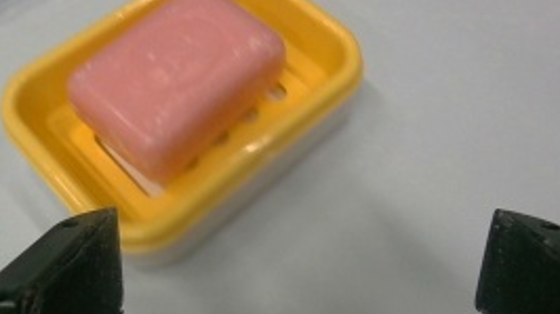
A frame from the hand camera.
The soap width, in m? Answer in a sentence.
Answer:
The true width of the soap is 0.077 m.
